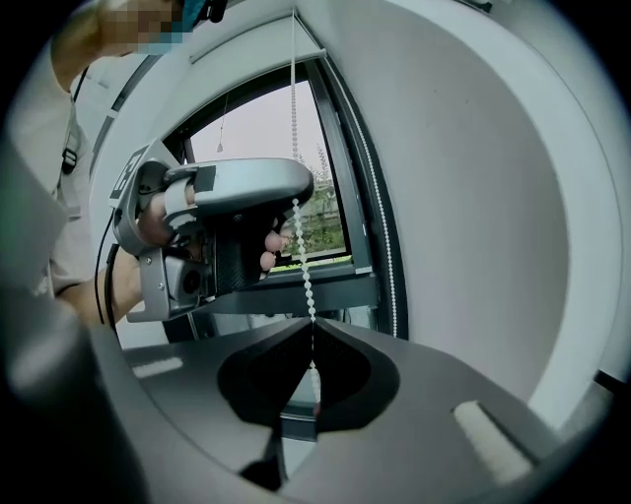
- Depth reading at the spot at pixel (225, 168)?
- 7.6cm
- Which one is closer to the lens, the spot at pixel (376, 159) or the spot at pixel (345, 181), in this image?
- the spot at pixel (376, 159)
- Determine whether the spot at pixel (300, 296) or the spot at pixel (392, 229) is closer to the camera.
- the spot at pixel (392, 229)
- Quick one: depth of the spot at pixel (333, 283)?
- 29.7cm
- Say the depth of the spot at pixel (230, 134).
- 49.9cm
